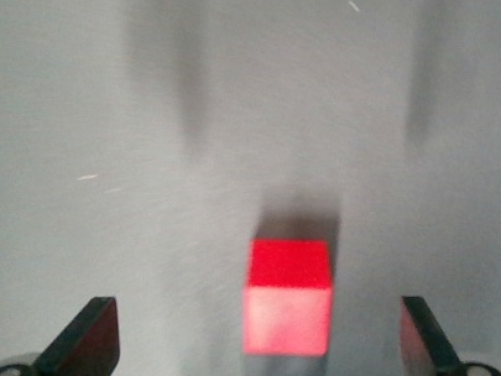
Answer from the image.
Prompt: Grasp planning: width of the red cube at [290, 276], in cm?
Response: 3.4 cm

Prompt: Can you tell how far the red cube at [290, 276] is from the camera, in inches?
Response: 7.6 in

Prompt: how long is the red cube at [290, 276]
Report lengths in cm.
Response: 4.8 cm

